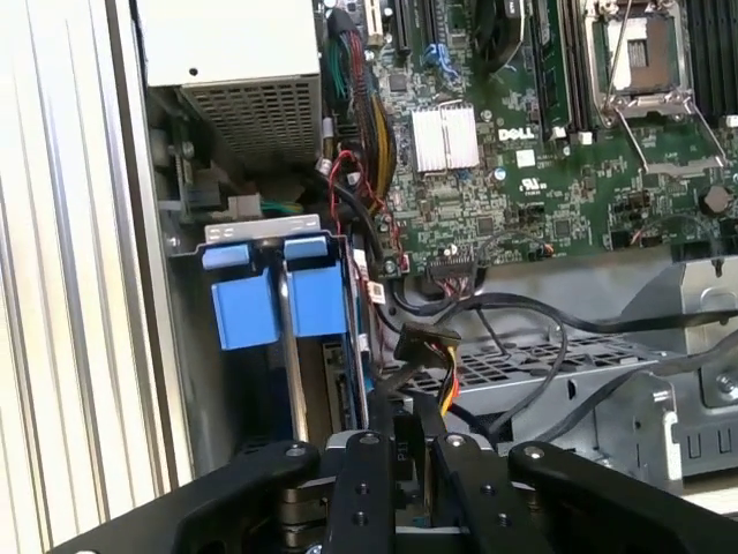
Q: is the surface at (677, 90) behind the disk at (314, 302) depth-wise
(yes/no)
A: yes
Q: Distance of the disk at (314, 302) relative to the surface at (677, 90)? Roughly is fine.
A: approximately 0.34 metres
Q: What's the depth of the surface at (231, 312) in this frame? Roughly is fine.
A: approximately 0.18 metres
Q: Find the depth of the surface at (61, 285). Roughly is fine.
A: approximately 0.32 metres
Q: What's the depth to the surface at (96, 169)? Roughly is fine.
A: approximately 0.33 metres
